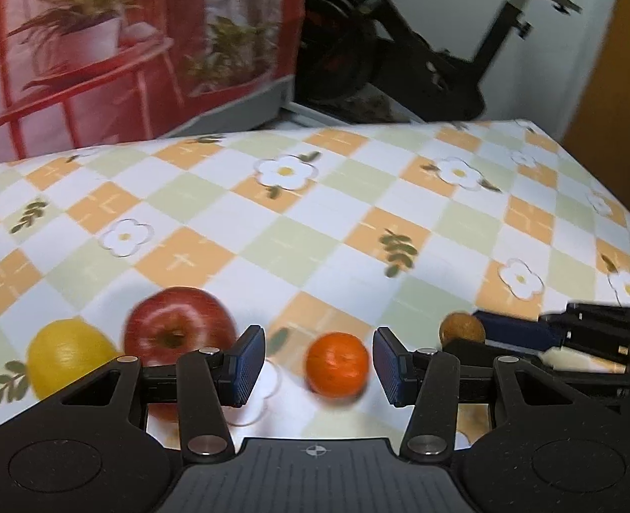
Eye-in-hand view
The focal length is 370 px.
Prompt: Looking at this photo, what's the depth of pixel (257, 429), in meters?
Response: 0.19

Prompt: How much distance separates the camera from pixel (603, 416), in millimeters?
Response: 55

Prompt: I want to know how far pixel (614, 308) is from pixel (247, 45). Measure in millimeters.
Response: 1073

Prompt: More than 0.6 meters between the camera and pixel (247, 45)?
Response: Yes

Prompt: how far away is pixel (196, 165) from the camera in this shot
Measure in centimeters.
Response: 34

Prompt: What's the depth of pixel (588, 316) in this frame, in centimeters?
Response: 18

